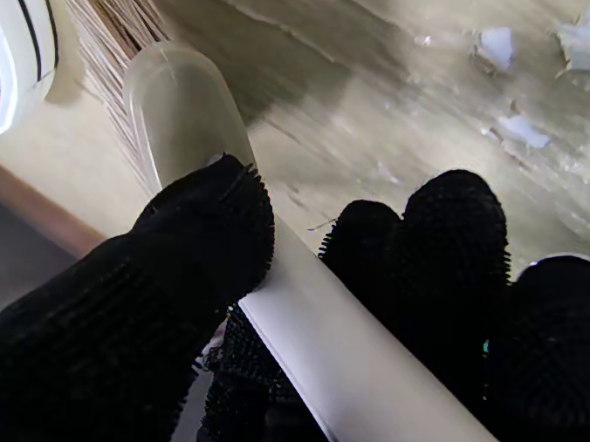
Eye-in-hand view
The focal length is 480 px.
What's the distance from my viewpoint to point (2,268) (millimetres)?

452 millimetres.

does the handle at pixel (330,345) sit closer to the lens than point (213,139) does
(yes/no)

Yes.

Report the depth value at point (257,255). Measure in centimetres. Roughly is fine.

9 centimetres.

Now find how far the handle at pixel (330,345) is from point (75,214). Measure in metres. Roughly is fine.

0.44 metres.

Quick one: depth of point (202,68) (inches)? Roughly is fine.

6 inches.

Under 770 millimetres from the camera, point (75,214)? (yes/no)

Yes.

